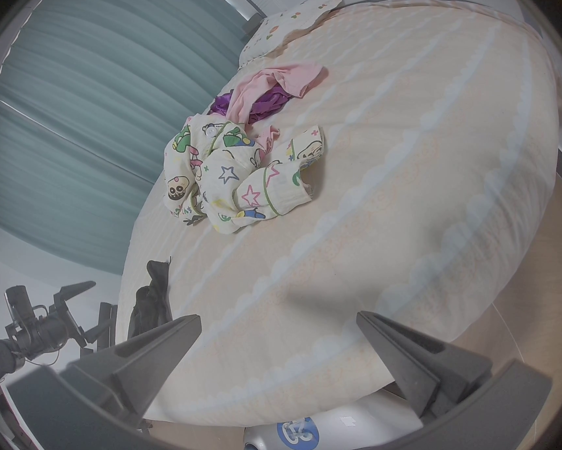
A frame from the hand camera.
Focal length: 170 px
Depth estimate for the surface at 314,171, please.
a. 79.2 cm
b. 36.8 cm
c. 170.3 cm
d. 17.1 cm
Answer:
d. 17.1 cm
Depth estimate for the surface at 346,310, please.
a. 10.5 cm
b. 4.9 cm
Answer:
a. 10.5 cm
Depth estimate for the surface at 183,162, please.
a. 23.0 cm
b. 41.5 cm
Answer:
a. 23.0 cm
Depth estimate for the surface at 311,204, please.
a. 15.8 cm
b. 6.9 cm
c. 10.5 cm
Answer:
a. 15.8 cm
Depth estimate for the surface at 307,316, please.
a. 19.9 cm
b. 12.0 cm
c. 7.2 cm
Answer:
b. 12.0 cm
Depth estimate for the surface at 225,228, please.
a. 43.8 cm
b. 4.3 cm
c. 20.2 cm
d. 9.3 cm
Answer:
c. 20.2 cm
